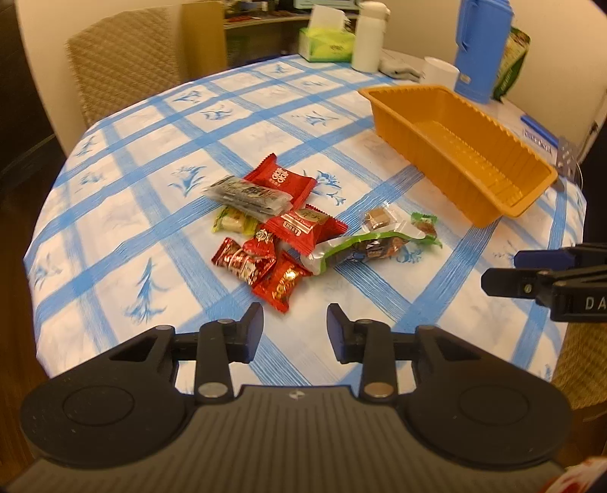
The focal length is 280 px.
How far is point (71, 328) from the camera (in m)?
0.202
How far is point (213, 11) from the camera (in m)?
0.763
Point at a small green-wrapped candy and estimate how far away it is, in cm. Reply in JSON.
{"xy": [427, 225], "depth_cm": 27.4}
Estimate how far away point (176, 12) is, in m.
0.901
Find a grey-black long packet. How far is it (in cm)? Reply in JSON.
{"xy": [249, 197], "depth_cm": 26.1}
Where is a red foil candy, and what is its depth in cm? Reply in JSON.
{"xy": [282, 285], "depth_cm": 22.7}
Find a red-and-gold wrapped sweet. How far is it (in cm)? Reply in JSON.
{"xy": [238, 262], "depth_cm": 24.0}
